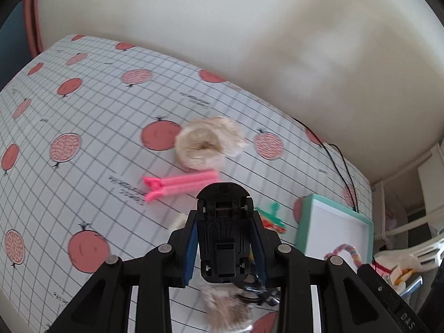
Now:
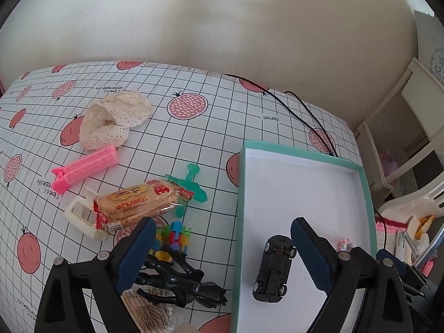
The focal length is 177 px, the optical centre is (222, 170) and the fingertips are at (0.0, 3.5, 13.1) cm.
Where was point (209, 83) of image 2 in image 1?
[284, 127]
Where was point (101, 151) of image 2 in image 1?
[206, 175]
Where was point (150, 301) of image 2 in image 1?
[242, 301]
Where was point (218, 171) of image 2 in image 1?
[288, 210]
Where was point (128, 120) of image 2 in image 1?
[234, 153]
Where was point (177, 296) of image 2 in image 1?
[262, 298]
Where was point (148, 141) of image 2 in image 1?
[241, 172]
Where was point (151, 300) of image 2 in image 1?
[243, 301]
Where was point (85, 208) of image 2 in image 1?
[182, 223]
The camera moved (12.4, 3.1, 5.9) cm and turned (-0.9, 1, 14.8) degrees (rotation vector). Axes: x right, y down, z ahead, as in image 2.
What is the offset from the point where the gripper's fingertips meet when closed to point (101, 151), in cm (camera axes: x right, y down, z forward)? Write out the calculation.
Same point in image 1: (206, 175)
Lens distortion: too large to triangulate
Estimated depth ≈ 17.9 cm
Right of the camera ≈ -14.8 cm
Down from the camera ≈ -2.2 cm
From the fingertips = (right, down, depth) - fingertips = (-14.8, -2.2, 17.9) - (0.0, 3.5, 13.1) = (-14.8, -5.7, 4.8) cm
If I closed now, would that point be between the fingertips? no
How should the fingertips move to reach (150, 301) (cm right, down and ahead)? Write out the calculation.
Same point in image 1: (242, 301)
Lens distortion: too large to triangulate
Estimated depth ≈ 11.2 cm
Right of the camera ≈ -6.2 cm
Down from the camera ≈ 11.3 cm
From the fingertips = (right, down, depth) - fingertips = (-6.2, 11.3, 11.2) - (0.0, 3.5, 13.1) = (-6.2, 7.8, -1.9) cm
If I closed now, would that point be between the fingertips? no
